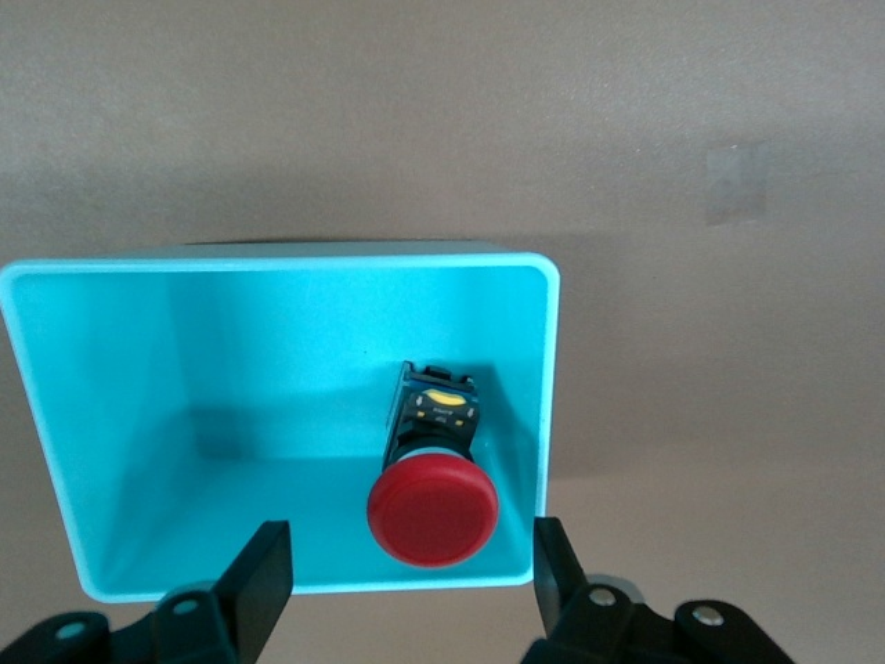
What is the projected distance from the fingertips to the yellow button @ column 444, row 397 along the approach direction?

2.1 cm.

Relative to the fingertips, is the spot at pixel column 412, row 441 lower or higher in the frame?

Higher.

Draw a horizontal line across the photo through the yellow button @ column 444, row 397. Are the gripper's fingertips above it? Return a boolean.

False.

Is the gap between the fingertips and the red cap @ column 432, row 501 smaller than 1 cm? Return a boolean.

False

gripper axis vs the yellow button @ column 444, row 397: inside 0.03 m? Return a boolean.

False

